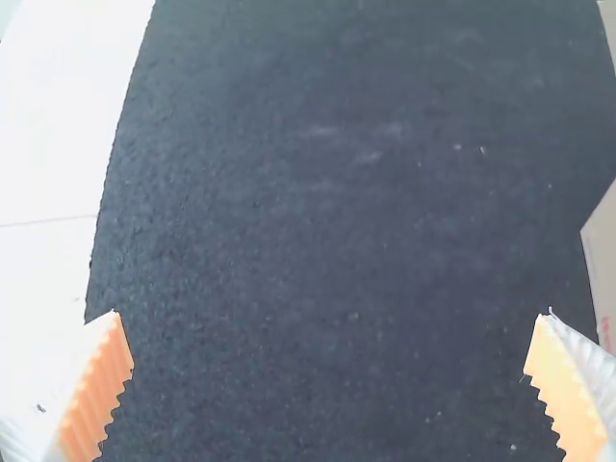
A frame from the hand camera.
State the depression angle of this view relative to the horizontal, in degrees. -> 63
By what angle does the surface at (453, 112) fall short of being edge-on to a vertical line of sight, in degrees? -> 88
